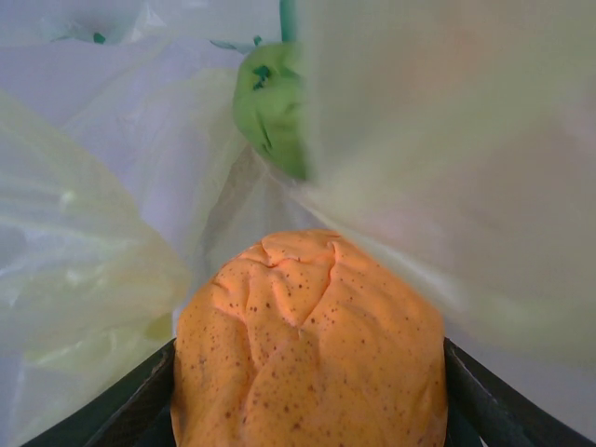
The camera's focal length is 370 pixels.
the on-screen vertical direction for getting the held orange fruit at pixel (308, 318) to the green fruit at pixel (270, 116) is up
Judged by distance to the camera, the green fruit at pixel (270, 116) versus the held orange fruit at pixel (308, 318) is farther.
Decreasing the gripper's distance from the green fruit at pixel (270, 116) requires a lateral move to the left.
